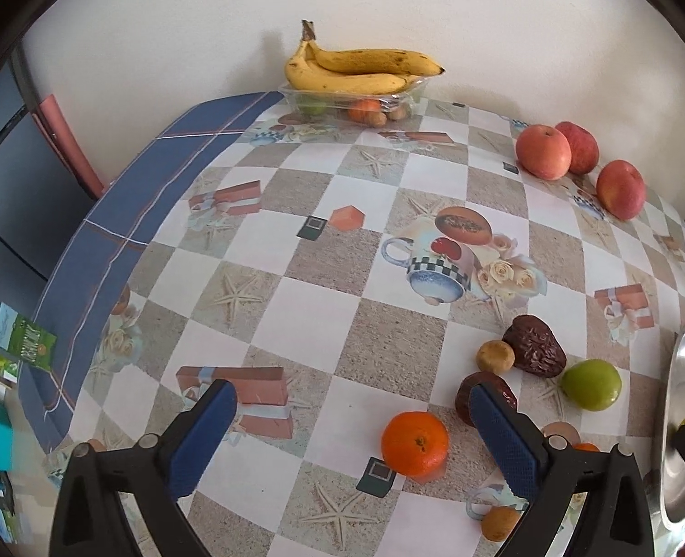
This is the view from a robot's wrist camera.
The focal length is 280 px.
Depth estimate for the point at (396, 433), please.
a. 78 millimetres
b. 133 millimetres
b. 133 millimetres
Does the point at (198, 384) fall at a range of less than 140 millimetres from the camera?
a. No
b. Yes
a. No
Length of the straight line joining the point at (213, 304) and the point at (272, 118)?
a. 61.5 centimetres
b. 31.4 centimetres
b. 31.4 centimetres
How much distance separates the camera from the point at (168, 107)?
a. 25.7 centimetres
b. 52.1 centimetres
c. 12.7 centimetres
b. 52.1 centimetres
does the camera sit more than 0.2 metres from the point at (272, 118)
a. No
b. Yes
b. Yes
